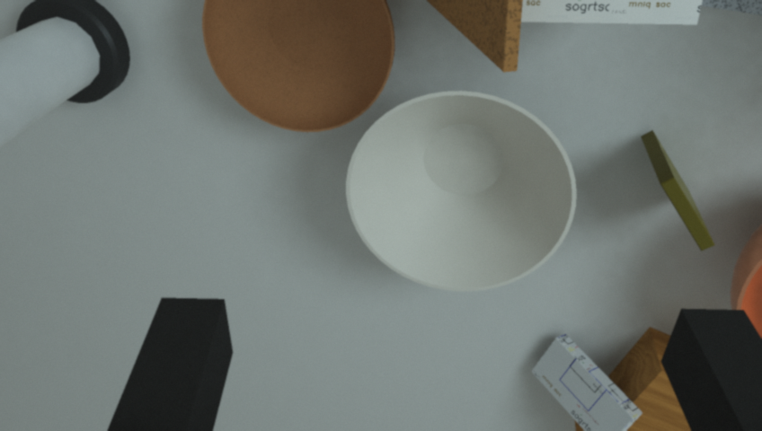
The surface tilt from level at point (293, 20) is 0°.
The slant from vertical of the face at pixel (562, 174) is 36°.
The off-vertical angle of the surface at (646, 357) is 0°.
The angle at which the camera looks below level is 58°.
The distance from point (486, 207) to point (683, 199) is 0.16 m.
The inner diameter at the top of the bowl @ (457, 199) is 0.17 m.
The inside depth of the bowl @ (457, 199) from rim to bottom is 0.07 m.
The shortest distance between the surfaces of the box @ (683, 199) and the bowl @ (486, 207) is 0.06 m.
